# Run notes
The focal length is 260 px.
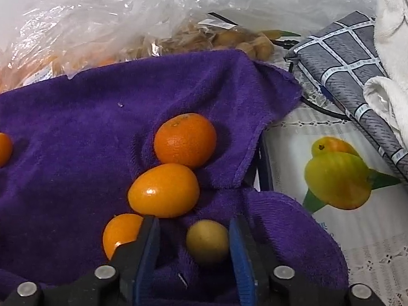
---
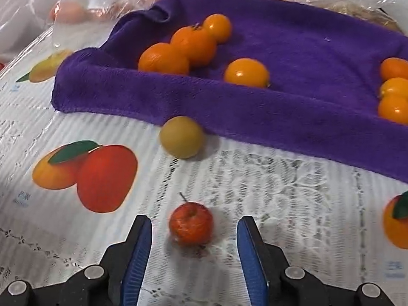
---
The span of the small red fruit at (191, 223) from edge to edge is 23 millimetres.
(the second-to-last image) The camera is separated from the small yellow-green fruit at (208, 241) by 125 millimetres.
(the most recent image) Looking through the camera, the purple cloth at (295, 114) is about 152 millimetres away.
